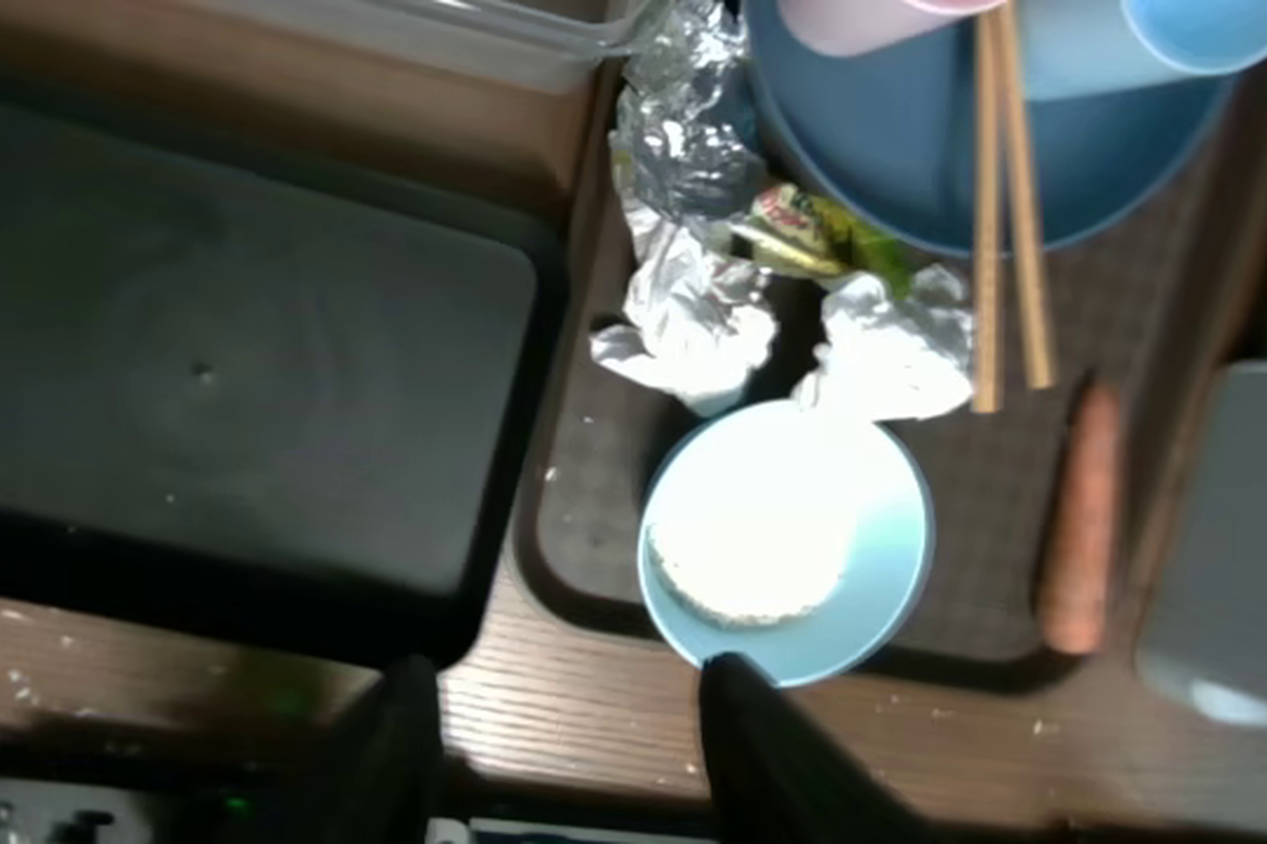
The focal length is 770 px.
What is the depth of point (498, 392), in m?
0.326
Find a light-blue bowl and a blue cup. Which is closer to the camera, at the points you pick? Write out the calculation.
Light-blue bowl: pixel (747, 455), depth: about 33.1 cm
Blue cup: pixel (1106, 45), depth: about 26.2 cm
Compare the depths: 26.2 < 33.1
Answer: blue cup
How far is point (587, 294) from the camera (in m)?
0.323
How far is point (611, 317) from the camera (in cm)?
32.5
